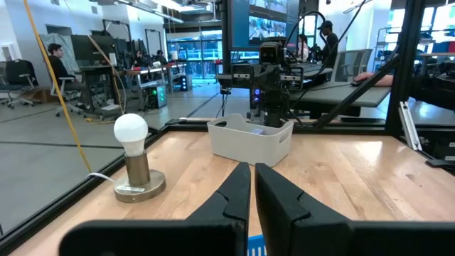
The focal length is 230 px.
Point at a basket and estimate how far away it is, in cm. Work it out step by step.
Location: (244, 146)
Edges: (209, 133), (290, 145)
Size in pixels = sqrt((290 - 209)^2 + (145 - 133)^2) = 82 px
Actual size ≈ 20.9 cm
Distance from the camera = focal length * actual size / size in pixels = 230 * 20.9 / 82 = 58.6 cm
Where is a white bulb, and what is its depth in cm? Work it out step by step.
Location: (130, 126)
Edges: (130, 114), (130, 156)
Size in pixels = 156 - 114 = 42 px
Actual size ≈ 7.8 cm
Distance from the camera = focal length * actual size / size in pixels = 230 * 7.8 / 42 = 42.7 cm
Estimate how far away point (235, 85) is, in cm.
121.4
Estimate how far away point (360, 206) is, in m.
0.389
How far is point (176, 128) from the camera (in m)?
0.826
